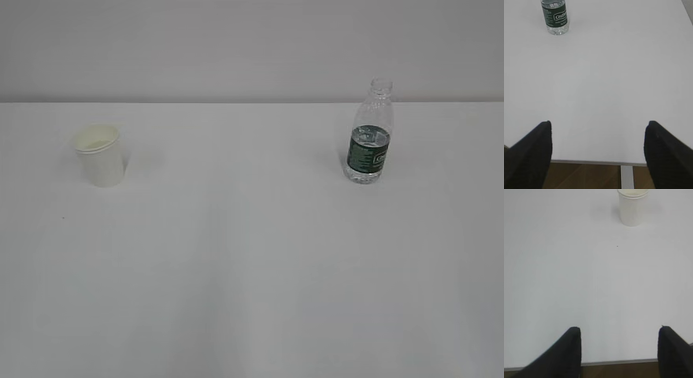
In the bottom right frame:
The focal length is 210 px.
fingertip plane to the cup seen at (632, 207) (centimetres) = 42
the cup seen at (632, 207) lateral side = right
